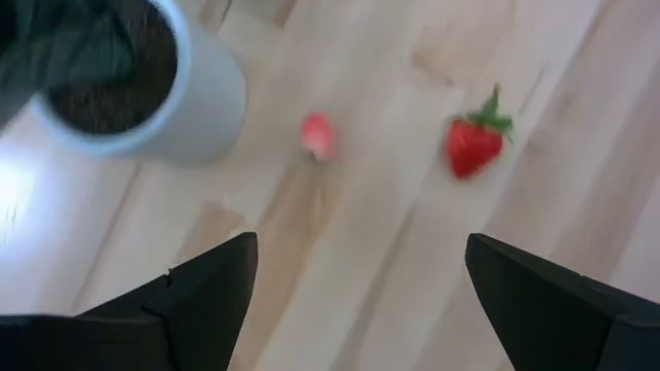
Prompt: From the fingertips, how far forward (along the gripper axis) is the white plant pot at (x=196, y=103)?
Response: 89 millimeters

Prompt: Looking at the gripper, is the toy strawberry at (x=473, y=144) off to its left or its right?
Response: right

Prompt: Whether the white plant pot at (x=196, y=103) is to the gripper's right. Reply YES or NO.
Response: NO

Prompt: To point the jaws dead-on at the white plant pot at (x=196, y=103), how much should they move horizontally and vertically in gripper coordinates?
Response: left by 85 millimeters, up by 37 millimeters

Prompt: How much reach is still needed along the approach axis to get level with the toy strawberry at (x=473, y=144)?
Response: 95 millimeters

